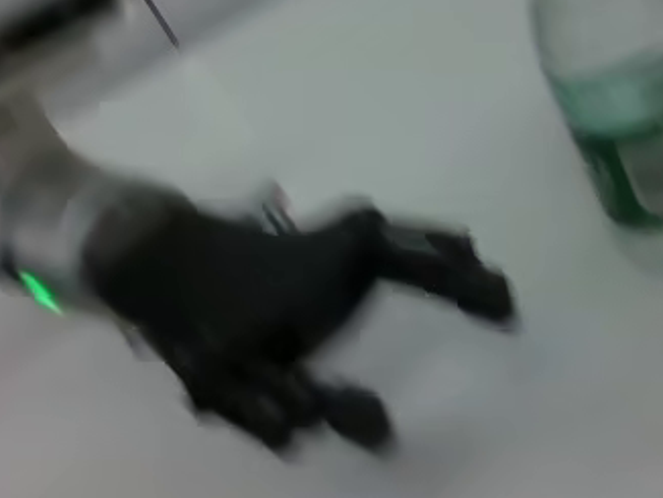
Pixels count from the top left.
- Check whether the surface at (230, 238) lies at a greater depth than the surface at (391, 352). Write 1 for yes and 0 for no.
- 0
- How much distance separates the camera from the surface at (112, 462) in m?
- Looks like 0.587 meters.
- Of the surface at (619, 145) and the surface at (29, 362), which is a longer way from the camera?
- The surface at (29, 362) sits farther back.
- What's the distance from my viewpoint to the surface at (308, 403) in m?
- I'd estimate 0.412 meters.
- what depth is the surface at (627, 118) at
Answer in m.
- About 0.448 meters from the camera.
